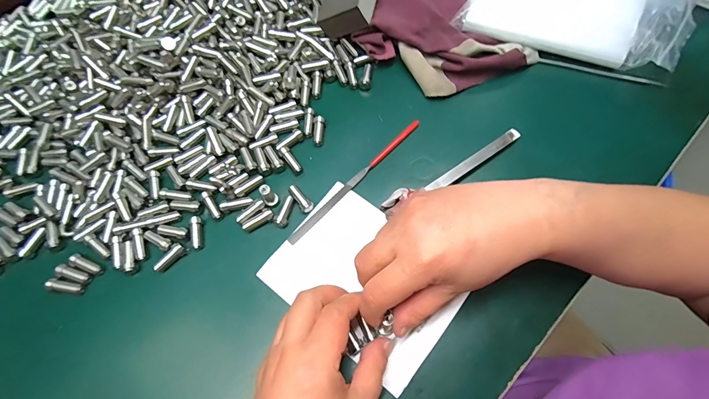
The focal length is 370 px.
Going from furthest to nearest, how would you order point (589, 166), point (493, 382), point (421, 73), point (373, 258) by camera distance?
point (421, 73)
point (589, 166)
point (493, 382)
point (373, 258)

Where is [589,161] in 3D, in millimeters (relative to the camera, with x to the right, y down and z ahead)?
(199, -32, 311)

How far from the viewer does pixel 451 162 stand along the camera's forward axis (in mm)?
326

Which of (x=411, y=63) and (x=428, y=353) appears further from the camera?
(x=411, y=63)

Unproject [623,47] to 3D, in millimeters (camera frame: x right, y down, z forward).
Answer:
(249, -141, 340)

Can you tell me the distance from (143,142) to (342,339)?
10.20 inches

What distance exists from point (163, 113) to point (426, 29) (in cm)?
26.2

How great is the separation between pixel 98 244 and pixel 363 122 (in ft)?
0.818

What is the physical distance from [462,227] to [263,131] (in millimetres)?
209

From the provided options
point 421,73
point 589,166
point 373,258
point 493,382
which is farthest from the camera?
point 421,73

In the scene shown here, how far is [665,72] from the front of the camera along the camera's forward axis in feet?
1.075

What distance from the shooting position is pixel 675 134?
31.7cm

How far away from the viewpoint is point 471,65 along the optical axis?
1.117 ft

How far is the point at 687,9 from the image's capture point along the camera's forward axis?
0.330m

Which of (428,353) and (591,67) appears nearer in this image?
(428,353)

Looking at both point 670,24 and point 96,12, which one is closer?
point 670,24

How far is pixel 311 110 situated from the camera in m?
0.341

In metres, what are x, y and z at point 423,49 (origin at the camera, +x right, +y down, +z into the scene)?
(0.067, -0.146, 0.356)

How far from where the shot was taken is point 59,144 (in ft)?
1.120

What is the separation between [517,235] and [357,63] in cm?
23.6

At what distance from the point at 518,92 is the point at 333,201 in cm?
20.0

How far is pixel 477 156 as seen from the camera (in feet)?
1.039

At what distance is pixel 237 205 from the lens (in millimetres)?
311
